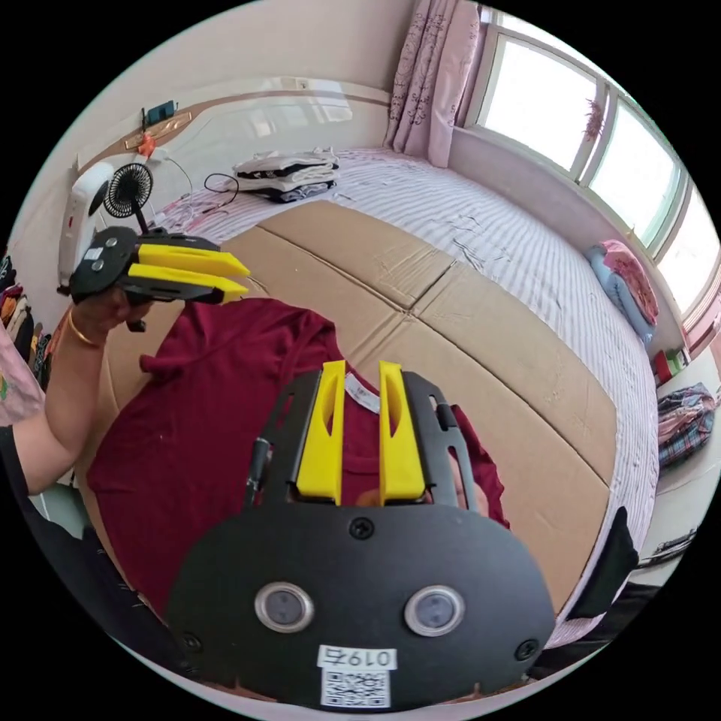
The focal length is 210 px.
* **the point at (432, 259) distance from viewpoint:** 494 millimetres
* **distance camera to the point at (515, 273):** 587 millimetres
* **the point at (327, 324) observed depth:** 342 millimetres
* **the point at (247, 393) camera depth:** 282 millimetres
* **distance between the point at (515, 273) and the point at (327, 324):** 696 millimetres
